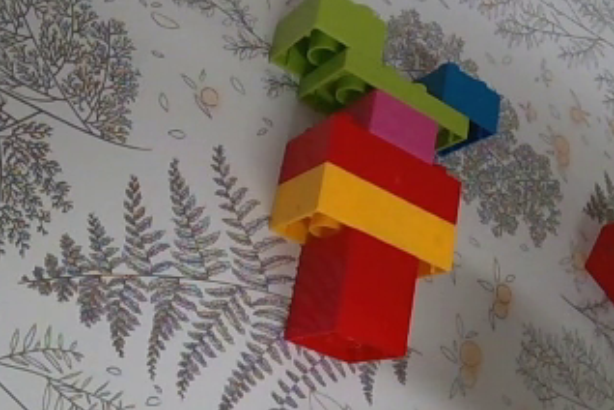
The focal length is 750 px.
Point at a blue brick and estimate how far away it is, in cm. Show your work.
Position in the image: (466, 101)
Edge pixels: (450, 61), (475, 143)
Span in pixels = √((475 - 450)² + (143 - 61)²) = 86 px
Physical span ≈ 3.5 cm
Distance = focal length · physical span / span in pixels = 750 · 3.5 / 86 = 30.5 cm
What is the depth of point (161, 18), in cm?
27.7
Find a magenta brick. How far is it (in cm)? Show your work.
Position in the image: (394, 118)
Edge pixels: (358, 101), (435, 145)
Span in pixels = √((435 - 358)² + (145 - 101)²) = 89 px
Physical span ≈ 3.5 cm
Distance = focal length · physical span / span in pixels = 750 · 3.5 / 89 = 29.5 cm
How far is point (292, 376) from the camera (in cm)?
27.8
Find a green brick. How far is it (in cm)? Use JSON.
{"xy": [327, 43], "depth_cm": 28.1}
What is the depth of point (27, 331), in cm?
23.3
